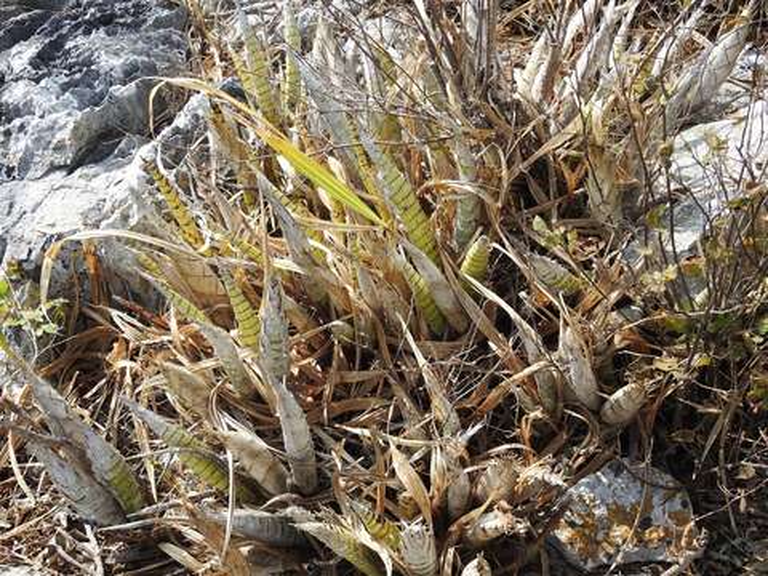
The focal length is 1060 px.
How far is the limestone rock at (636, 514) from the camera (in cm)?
176.6
